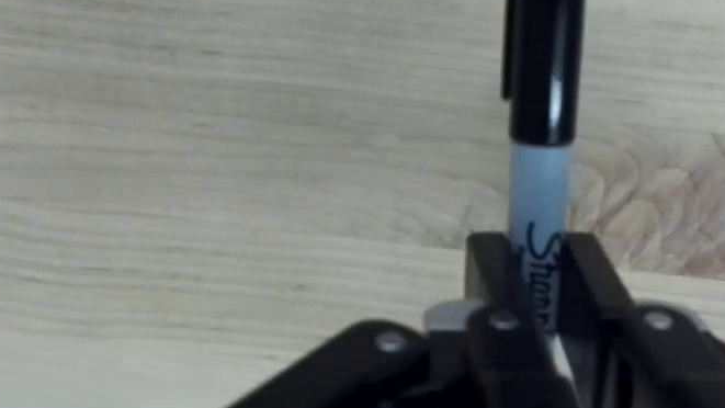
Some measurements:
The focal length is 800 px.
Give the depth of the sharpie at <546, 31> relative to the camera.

approx. 14.9 cm

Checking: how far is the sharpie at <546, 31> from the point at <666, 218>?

approx. 10.0 cm

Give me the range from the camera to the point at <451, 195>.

approx. 23.0 cm

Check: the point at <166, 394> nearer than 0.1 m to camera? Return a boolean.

false

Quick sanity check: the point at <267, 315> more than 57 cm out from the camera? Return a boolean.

false

